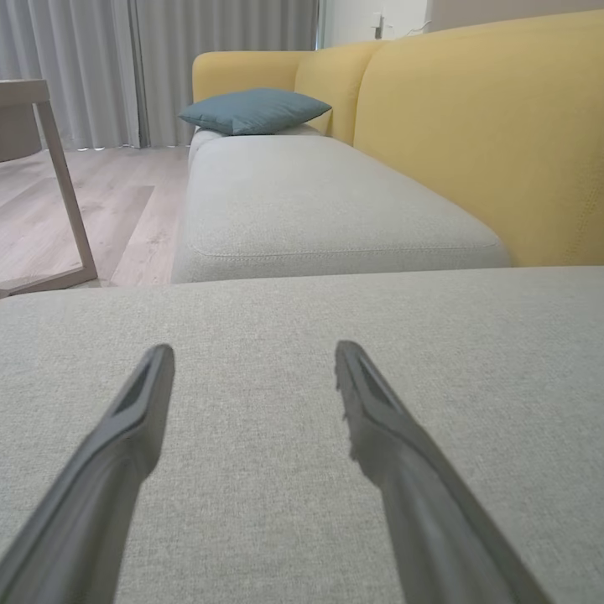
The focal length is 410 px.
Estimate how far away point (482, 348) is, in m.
0.324
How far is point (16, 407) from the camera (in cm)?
28.9
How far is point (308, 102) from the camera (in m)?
1.679
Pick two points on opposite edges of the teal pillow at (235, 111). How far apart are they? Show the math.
True span ≈ 61.9 cm
Opposite edges: (182, 111), (326, 111)
Span in pixels = 326 − 182 = 144 px
